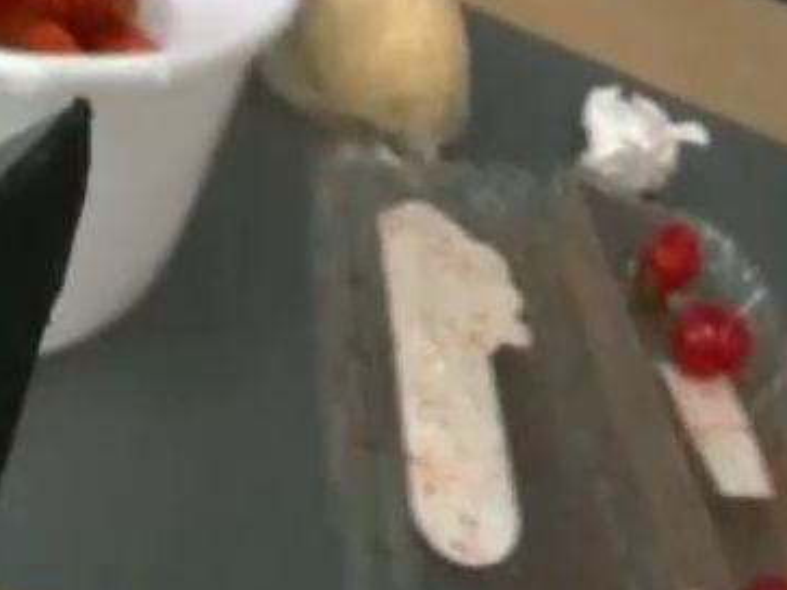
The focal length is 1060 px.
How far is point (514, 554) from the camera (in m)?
0.33
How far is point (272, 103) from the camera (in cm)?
46.3
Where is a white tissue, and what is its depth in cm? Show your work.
Position in the image: (629, 135)
Opposite edges: (581, 118), (675, 167)
Apparent size = sqrt((675 - 581)^2 + (167 - 118)^2) = 106 px
Real size ≈ 5.1 cm
Distance from the camera = focal length * real size / apparent size = 1060 * 5.1 / 106 = 51.0 cm
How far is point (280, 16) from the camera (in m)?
0.30
